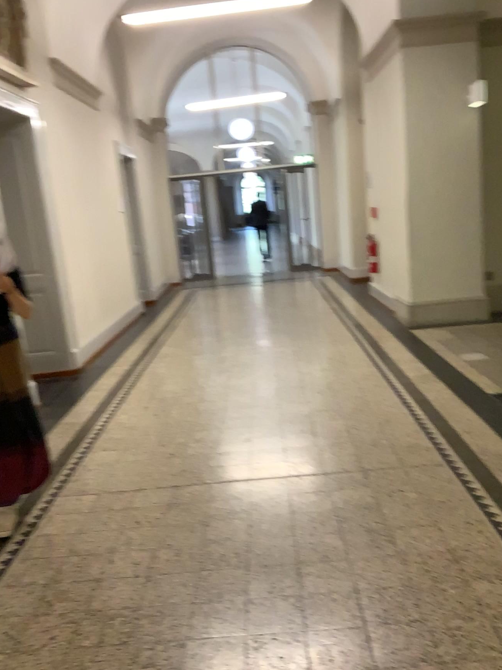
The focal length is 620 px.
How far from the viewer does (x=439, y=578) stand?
90.5 inches

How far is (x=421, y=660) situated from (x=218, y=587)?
2.60 feet

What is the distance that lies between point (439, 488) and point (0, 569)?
1992 millimetres

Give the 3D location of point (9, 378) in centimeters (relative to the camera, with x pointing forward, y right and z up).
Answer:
(308, -119, -21)

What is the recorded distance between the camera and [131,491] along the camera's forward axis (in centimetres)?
328

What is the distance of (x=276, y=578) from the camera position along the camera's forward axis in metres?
2.40

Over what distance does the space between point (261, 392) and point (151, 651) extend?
281 cm

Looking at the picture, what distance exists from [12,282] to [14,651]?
5.55 ft

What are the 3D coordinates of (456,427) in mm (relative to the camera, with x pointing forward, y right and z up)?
(3664, 1206, -544)

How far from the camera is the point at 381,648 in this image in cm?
199

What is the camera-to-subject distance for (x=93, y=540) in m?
2.81

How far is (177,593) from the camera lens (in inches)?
93.1

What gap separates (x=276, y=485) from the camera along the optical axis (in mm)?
3183

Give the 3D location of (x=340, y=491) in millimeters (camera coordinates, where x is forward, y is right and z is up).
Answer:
(3049, 436, -764)

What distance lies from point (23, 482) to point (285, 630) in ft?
5.29

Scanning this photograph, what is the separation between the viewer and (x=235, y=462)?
3.52 m

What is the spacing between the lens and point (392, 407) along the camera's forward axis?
13.6 ft

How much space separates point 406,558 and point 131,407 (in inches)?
109
